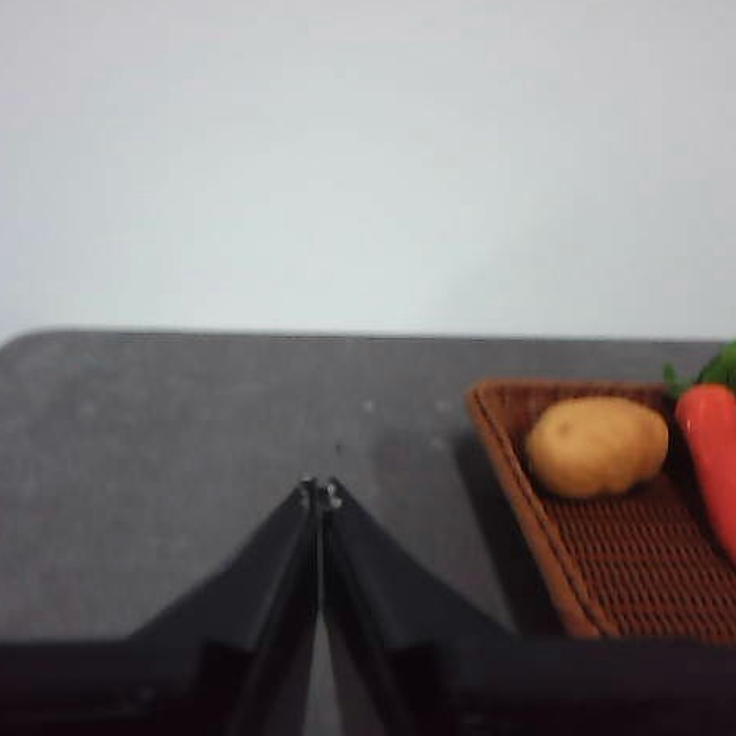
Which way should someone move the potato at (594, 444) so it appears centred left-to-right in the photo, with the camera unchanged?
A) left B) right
A

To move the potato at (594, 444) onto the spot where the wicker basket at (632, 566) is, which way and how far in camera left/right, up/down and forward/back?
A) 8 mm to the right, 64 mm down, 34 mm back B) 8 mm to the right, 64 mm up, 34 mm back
A

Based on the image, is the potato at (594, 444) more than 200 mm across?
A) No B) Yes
A

